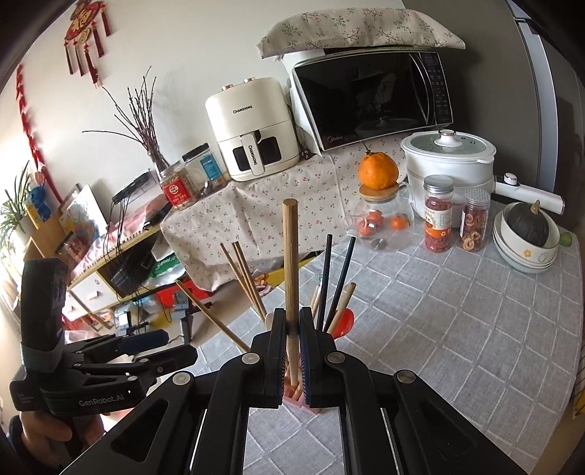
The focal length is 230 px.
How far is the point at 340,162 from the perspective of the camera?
586 millimetres

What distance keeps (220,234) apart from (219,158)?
0.248 m

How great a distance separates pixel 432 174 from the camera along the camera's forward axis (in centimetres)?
36.1

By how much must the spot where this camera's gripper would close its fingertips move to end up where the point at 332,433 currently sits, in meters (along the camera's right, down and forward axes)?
(0.050, 0.198, 0.100)

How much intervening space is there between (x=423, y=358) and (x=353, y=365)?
27.6 cm

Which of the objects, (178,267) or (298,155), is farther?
(178,267)

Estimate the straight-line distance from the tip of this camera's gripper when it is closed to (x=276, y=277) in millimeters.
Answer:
608

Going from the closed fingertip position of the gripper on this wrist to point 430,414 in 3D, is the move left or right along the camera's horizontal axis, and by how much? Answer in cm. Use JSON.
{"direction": "right", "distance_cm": 4.0}

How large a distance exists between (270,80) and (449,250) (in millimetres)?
618

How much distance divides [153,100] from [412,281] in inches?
41.91

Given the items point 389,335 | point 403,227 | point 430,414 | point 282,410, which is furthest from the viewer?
point 403,227

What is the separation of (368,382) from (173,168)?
0.743m

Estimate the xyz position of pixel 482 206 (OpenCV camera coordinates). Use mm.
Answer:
(338, -91, 292)

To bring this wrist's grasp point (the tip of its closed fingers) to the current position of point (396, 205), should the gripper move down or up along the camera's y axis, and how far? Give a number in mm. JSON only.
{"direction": "up", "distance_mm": 138}

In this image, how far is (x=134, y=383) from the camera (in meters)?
0.094

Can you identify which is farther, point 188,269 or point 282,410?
point 188,269

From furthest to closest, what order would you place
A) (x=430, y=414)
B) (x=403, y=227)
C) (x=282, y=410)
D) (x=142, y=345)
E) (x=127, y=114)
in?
1. (x=127, y=114)
2. (x=403, y=227)
3. (x=282, y=410)
4. (x=142, y=345)
5. (x=430, y=414)

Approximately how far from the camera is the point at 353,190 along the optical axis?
650mm

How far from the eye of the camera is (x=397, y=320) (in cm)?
32.5

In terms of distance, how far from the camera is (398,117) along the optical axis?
0.488m

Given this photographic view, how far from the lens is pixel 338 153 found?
58.1 cm

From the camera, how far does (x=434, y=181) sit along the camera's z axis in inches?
12.79

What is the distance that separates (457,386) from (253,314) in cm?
38.7

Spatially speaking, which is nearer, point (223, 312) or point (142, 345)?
point (142, 345)

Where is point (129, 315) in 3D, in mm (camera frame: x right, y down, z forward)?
(-818, 292, 877)

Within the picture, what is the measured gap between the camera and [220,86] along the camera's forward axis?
644mm

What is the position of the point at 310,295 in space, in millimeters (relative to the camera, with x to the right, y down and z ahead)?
(31, 73, 430)
